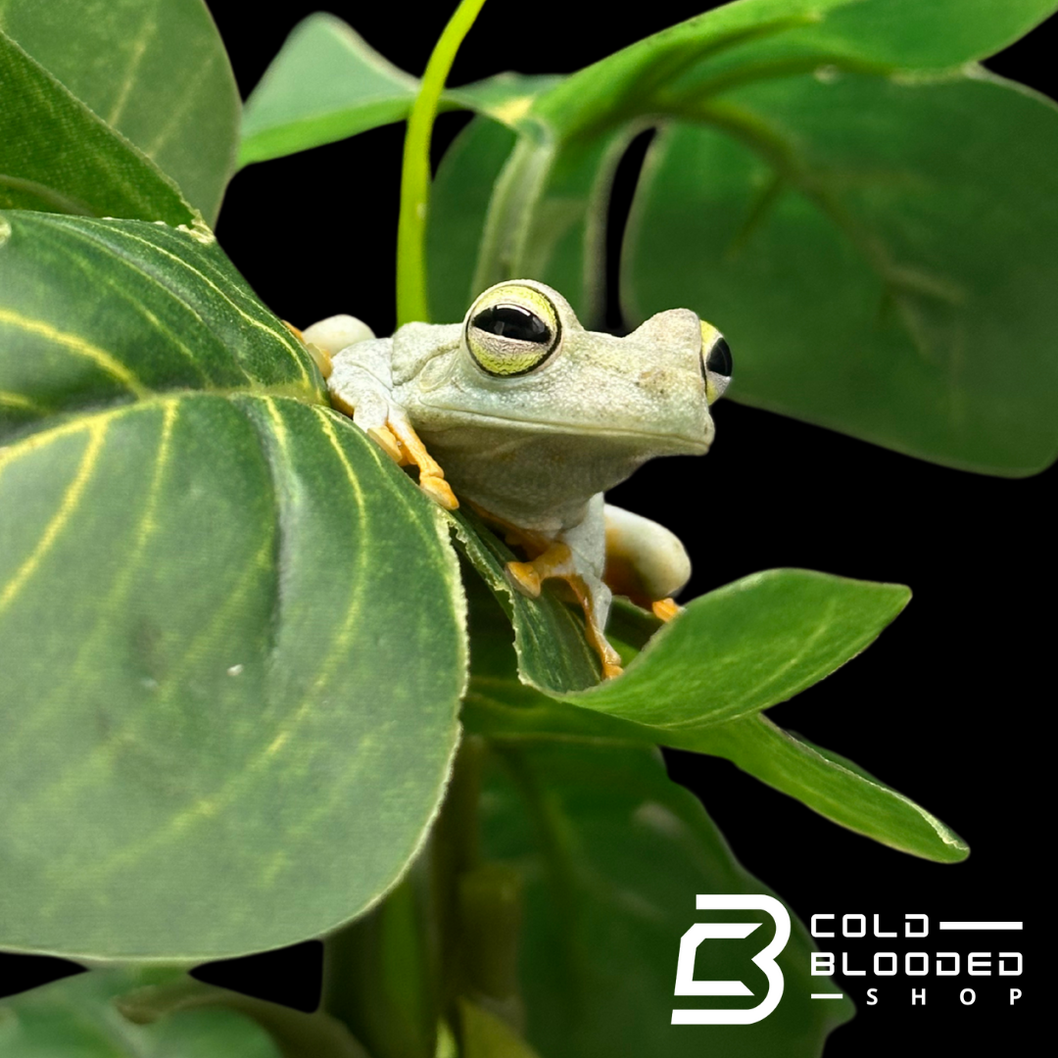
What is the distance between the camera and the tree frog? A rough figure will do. Approx. 0.13m
